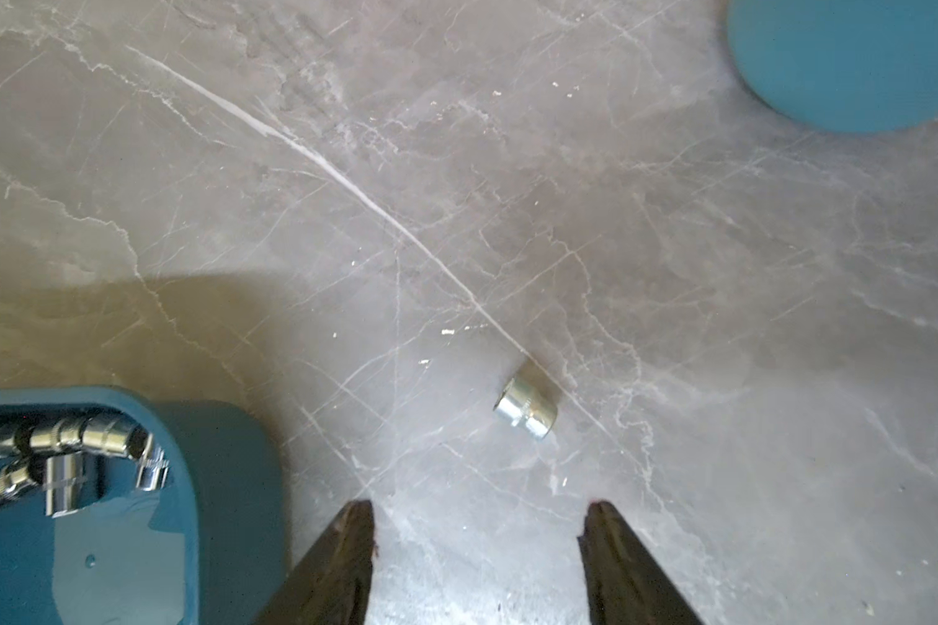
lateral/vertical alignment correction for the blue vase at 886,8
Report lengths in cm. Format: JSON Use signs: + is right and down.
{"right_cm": 13.1, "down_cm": -10.2}

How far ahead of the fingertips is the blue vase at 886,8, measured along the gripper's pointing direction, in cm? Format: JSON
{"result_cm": 9.2}

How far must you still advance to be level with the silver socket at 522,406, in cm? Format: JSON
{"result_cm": 7.2}

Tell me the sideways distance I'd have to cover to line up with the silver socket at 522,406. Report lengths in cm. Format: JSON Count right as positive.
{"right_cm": 2.3}

